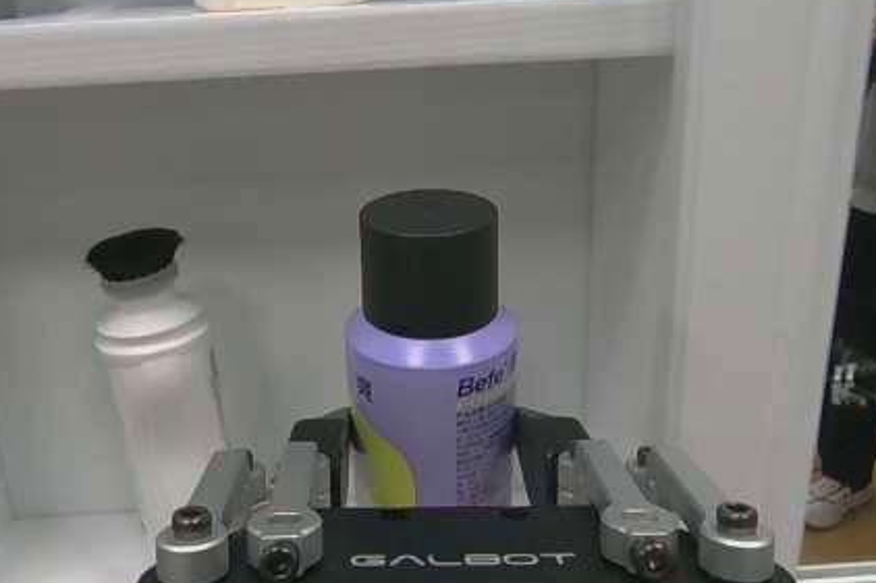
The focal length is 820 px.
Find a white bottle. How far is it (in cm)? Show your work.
Location: (152, 366)
Edge pixels: (108, 390), (214, 361)
Size in the image = sqrt((214 - 108)^2 + (390 - 361)^2) = 110 px
True size: about 3.8 cm
Distance from the camera = focal length * true size / size in the image = 820 * 3.8 / 110 = 28.3 cm
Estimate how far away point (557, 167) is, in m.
0.334
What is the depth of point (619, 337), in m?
0.306
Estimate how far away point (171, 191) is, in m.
0.333
